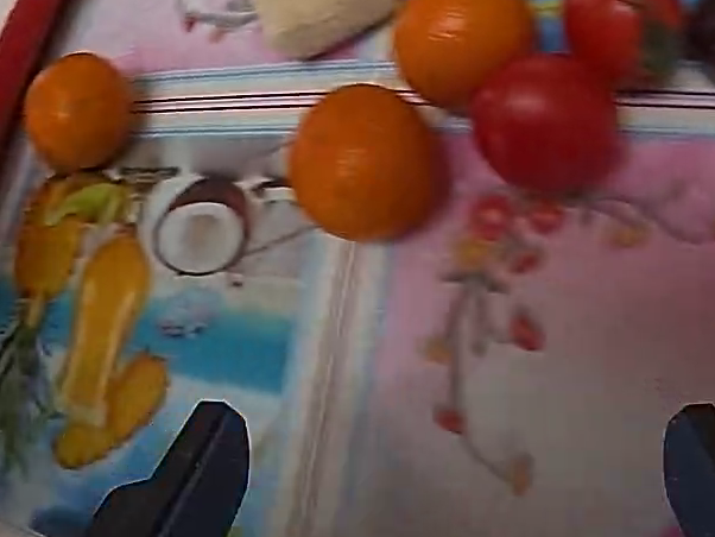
<question>To bring the red tomato seen at 541,115 horizontally closer to the orange seen at 362,163, is moving it rightward in the image the wrong way?</question>
<answer>Yes.</answer>
<question>Which side of the red tomato seen at 541,115, right or left from the camera's view, is farther from the orange seen at 362,163 for a hand to reach in?</question>
<answer>Right.</answer>
